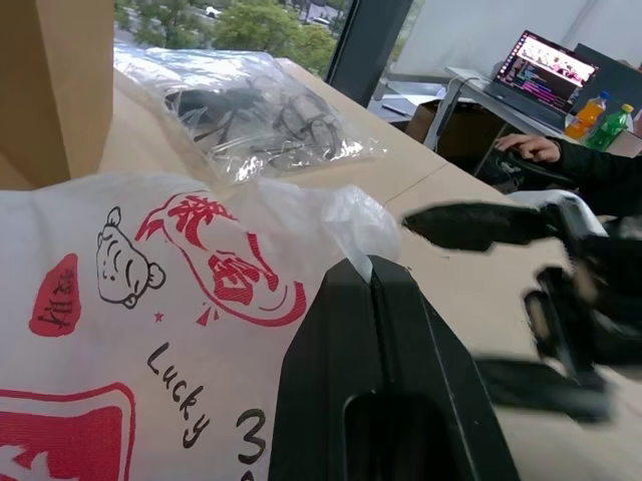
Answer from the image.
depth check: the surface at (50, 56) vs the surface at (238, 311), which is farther surface at (50, 56)
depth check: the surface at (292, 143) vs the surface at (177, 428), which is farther surface at (292, 143)
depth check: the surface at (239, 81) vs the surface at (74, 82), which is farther surface at (239, 81)
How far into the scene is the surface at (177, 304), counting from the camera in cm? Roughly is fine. 13
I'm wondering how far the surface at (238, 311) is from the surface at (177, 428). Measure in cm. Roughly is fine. 4
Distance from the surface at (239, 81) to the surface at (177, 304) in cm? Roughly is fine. 42
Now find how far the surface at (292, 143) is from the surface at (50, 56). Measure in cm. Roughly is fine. 25
